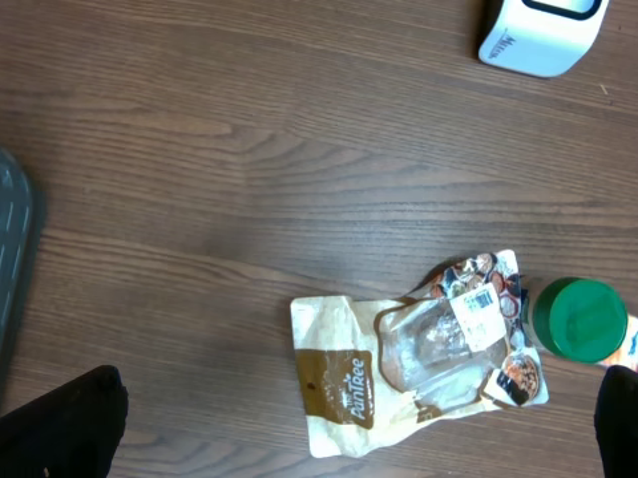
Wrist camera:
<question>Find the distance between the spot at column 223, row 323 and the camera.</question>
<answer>Somewhere near 15.5 inches.</answer>
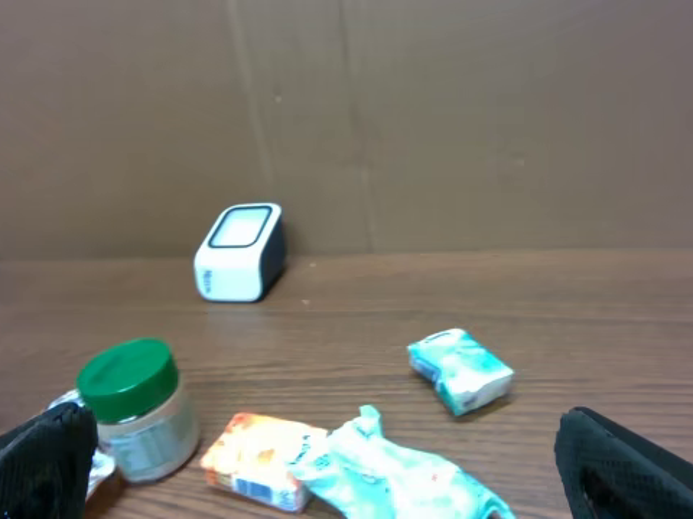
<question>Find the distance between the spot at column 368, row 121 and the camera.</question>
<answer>Somewhere near 23.1 inches.</answer>
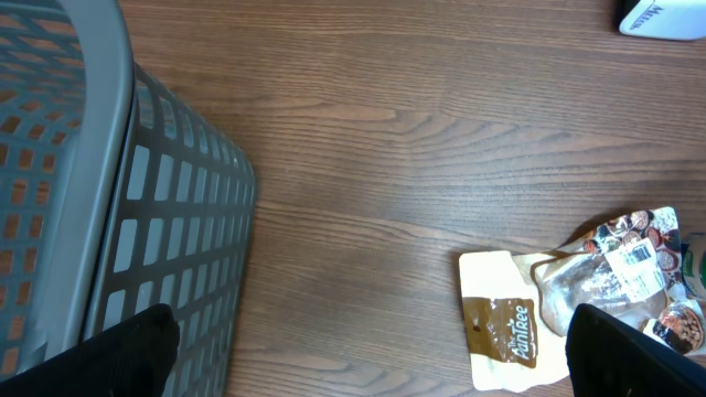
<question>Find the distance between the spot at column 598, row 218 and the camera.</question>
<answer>Somewhere near 14.7 inches.</answer>
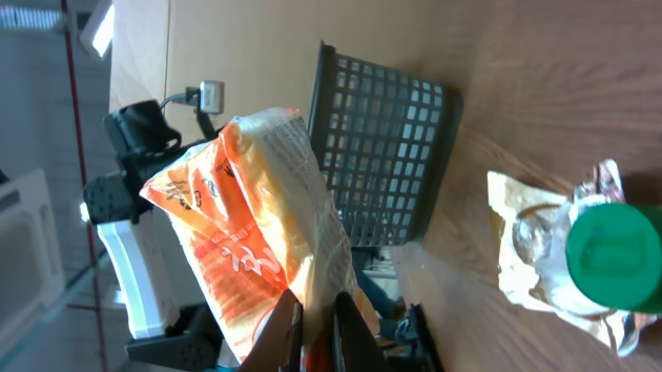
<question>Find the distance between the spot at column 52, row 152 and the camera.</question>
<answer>Somewhere near 103.1 inches.</answer>
